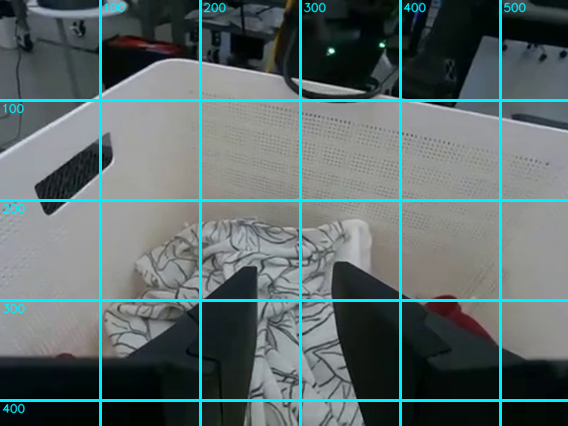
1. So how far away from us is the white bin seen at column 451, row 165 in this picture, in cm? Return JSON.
{"result_cm": 35}
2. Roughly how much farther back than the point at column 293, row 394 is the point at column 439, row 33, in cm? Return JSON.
{"result_cm": 29}
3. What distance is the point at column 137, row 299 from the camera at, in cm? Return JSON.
{"result_cm": 35}
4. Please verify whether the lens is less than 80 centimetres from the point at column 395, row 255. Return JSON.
{"result": true}
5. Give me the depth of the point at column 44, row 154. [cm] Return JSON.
{"result_cm": 23}
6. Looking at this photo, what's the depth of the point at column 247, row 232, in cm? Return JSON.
{"result_cm": 36}
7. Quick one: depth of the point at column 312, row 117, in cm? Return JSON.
{"result_cm": 35}
